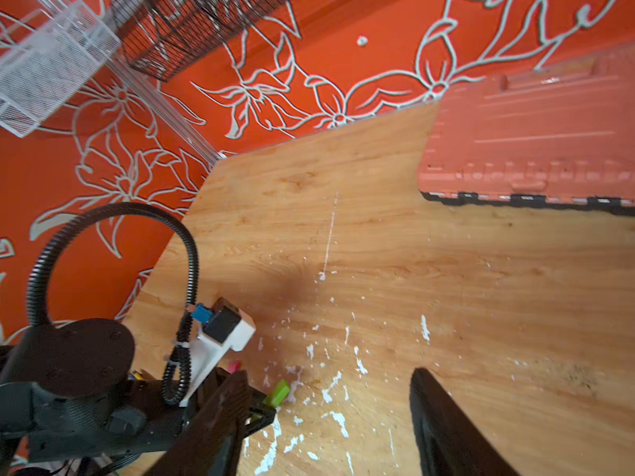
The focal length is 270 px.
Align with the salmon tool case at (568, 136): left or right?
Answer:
right
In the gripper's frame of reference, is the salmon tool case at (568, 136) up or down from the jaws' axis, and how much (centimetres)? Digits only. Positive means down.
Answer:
-4.5
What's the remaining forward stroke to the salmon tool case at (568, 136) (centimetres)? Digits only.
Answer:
24.9
